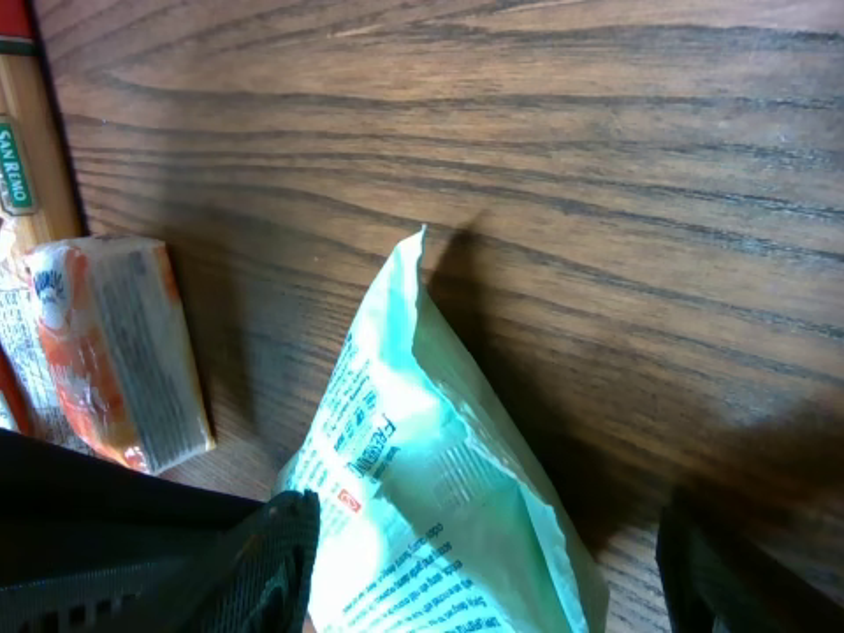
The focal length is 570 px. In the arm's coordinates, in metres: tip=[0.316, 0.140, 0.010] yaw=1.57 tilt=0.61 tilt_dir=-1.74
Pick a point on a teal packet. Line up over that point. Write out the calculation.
Teal packet: at (451, 551)
Going straight down, the gripper lands at: (489, 523)
Gap right in the image: about -0.005 m
Gap up in the image: about -0.005 m
Image right, in the arm's axes = (cos(yaw), sin(yaw)) = (cos(1.57), sin(1.57)) = (0.001, 1.000)
Image up, in the arm's axes = (-sin(yaw), cos(yaw)) = (-1.000, 0.001)
Move = gap right * image right + gap up * image up = -0.005 * (0.001, 1.000) + (-0.005) * (-1.000, 0.001) = (0.005, -0.005) m
Goal = tip + move = (0.316, 0.140) + (0.005, -0.005) = (0.321, 0.135) m
Distance to move = sqrt(0.005^2 + (-0.005)^2) = 0.007 m
Lined up already (within 0.02 m)? 0.007 < 0.02, so yes
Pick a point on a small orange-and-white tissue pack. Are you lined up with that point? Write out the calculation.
Small orange-and-white tissue pack: at (102, 282)
Going straight down, the gripper lands at: (489, 523)
Gap right in the image: about -0.140 m
Gap up in the image: about 0.018 m
Image right, in the arm's axes = (cos(yaw), sin(yaw)) = (cos(1.57), sin(1.57)) = (0.001, 1.000)
Image up, in the arm's axes = (-sin(yaw), cos(yaw)) = (-1.000, 0.001)
Move = gap right * image right + gap up * image up = -0.140 * (0.001, 1.000) + 0.018 * (-1.000, 0.001) = (-0.018, -0.140) m
Goal = tip + move = (0.316, 0.140) + (-0.018, -0.140) = (0.298, 0.000) m
Distance to move = sqrt((-0.018)^2 + (-0.140)^2) = 0.141 m
Lined up (within 0.02 m)? 0.141 >= 0.02, so no
